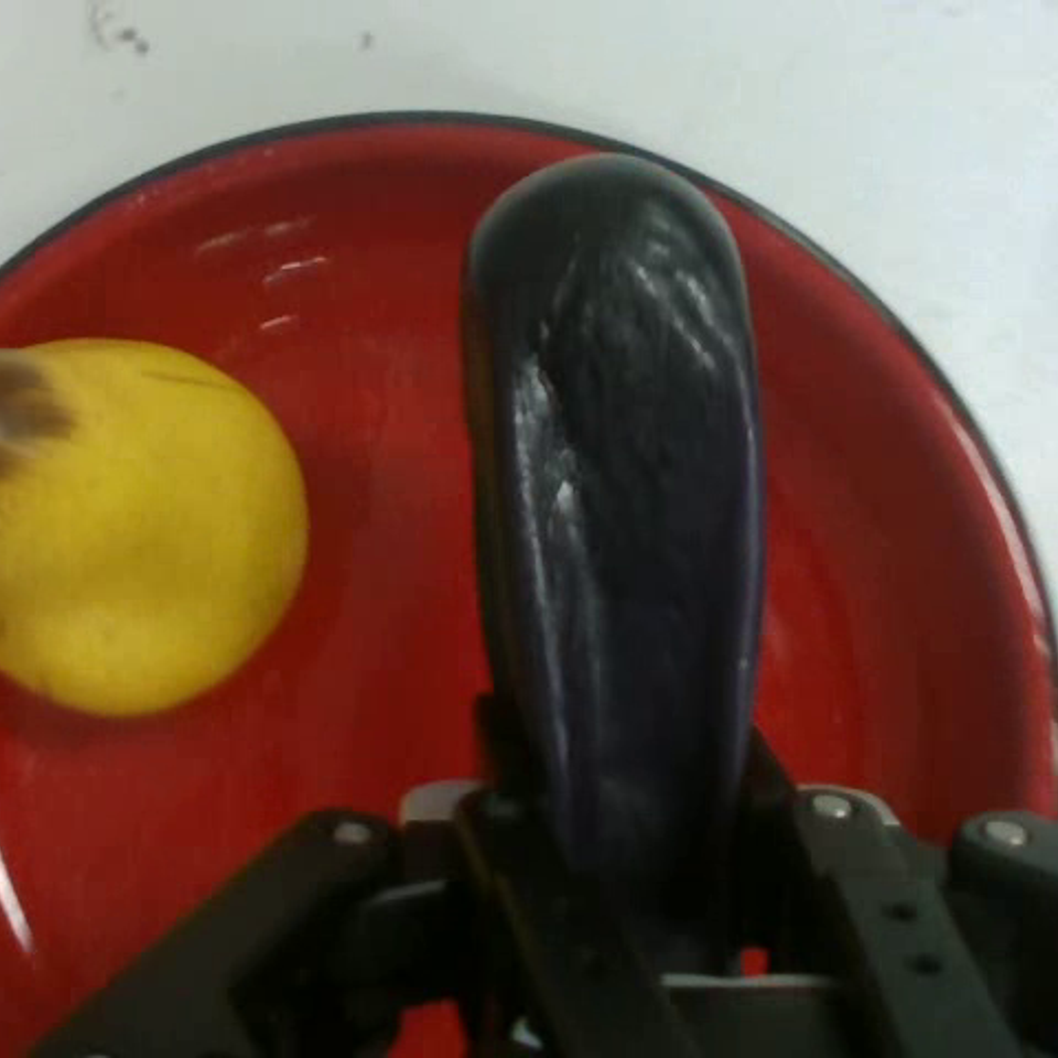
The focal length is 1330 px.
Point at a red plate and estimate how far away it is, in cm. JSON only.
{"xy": [389, 638], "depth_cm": 28.8}
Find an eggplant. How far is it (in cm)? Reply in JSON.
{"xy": [622, 508], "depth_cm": 14.7}
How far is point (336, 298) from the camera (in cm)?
28.8
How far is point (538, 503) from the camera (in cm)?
14.7
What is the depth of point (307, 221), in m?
0.278
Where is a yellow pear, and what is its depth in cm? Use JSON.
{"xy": [102, 532], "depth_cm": 22.7}
